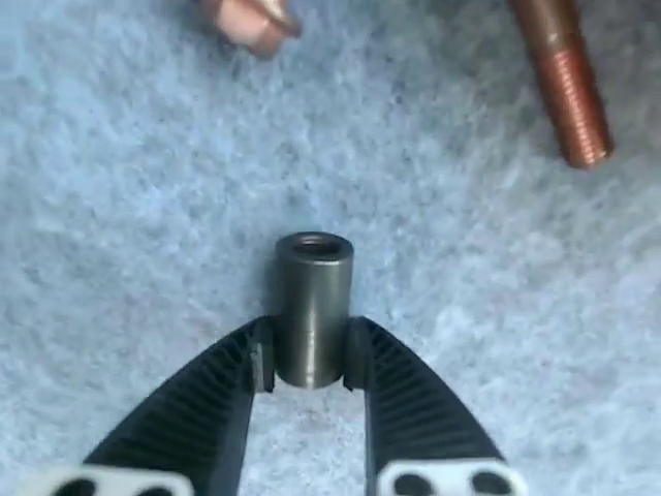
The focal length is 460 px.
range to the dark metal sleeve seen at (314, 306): 4 in
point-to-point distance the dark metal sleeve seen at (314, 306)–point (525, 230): 2 in
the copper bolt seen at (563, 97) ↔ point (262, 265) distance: 3 in
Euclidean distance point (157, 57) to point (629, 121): 4 in
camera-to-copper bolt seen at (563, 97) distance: 4 in
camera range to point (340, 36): 4 in
